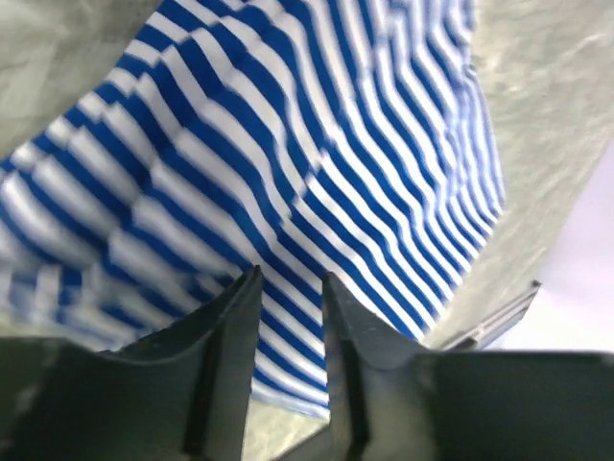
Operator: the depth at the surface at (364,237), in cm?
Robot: Roughly 17.0 centimetres
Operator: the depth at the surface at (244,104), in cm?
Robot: Roughly 10.3 centimetres
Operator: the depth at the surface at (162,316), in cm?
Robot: Roughly 12.4 centimetres
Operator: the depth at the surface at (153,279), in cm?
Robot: Roughly 11.4 centimetres
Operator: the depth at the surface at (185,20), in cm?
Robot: Roughly 10.0 centimetres
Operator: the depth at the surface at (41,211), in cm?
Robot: Roughly 9.1 centimetres
